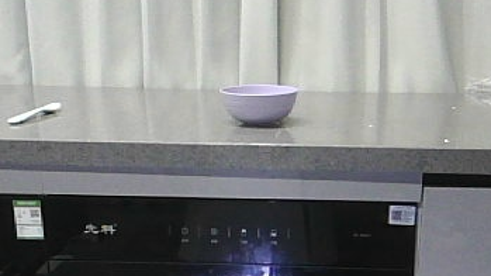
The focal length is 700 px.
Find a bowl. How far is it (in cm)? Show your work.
Location: (255, 104)
Endpoints: (224, 104), (293, 104)
Apparent span = 293 - 224 = 69 px
True span: about 11.4 cm
Distance from the camera = focal length * true span / apparent span = 700 * 11.4 / 69 = 115.7 cm
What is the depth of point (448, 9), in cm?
159.0
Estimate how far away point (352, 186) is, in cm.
106.3
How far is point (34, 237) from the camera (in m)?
1.124
